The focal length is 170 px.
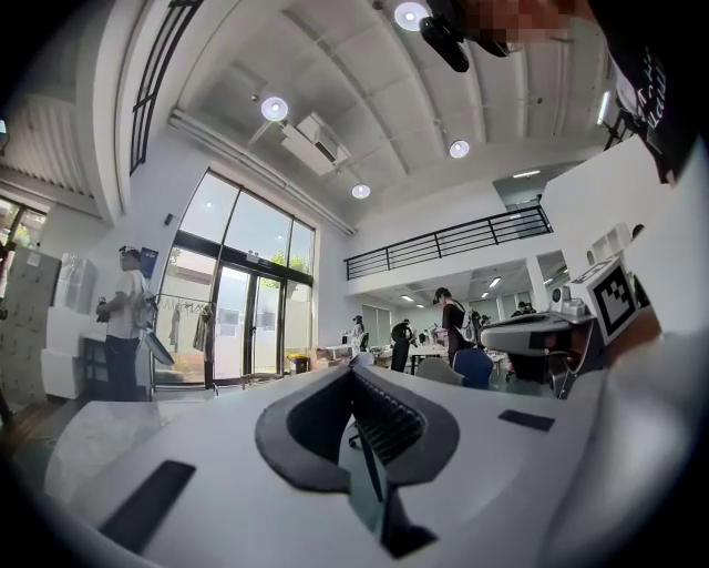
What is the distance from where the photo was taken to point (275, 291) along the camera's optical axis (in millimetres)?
3692

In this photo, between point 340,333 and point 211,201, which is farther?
point 340,333

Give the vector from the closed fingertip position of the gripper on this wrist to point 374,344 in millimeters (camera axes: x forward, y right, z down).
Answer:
(6381, 979, 2373)

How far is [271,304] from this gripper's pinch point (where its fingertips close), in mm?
3899

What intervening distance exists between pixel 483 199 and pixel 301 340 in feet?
20.26

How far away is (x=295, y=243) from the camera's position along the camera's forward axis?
175.78 inches

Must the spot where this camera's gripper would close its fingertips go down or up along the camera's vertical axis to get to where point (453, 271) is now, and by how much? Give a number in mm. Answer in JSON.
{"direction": "up", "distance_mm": 388}

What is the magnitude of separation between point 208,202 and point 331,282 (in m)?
3.70

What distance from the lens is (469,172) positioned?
12.637 ft

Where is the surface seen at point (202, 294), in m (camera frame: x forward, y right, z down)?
(2.363, -2.607, 0.175)

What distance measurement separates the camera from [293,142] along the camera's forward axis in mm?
2940

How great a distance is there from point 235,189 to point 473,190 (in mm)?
6248

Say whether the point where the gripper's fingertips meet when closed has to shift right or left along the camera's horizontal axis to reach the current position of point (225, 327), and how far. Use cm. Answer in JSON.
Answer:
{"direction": "left", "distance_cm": 233.0}

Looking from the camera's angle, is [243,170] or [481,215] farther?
[481,215]

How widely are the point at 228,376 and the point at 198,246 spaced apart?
2.45 metres

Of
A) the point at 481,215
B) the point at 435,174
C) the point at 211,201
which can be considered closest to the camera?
the point at 211,201

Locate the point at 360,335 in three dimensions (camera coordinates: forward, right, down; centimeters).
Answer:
(384.4, 23.6, 120.9)

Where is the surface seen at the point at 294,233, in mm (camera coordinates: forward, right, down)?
(4491, -1601, -1450)

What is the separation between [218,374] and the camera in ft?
7.59

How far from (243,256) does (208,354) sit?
203.6cm

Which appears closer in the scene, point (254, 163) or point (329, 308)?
point (254, 163)

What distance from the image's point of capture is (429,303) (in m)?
6.77

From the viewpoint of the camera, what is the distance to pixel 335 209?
5574 millimetres

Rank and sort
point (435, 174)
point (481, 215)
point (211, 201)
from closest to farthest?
point (211, 201) → point (481, 215) → point (435, 174)

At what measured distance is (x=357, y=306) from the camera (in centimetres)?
577.6

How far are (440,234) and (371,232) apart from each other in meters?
2.21

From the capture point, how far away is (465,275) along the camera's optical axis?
3.93m
